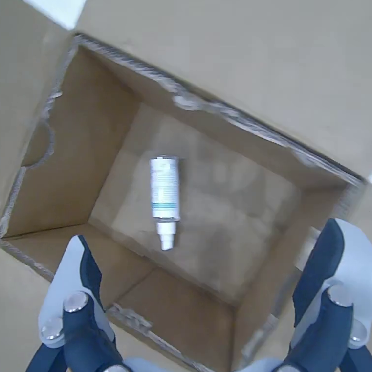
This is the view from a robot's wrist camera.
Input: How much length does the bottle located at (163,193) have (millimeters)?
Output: 138 mm
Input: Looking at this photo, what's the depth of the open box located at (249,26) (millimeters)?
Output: 187 mm
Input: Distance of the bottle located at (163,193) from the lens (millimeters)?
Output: 333 mm
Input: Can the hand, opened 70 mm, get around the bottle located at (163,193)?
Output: yep
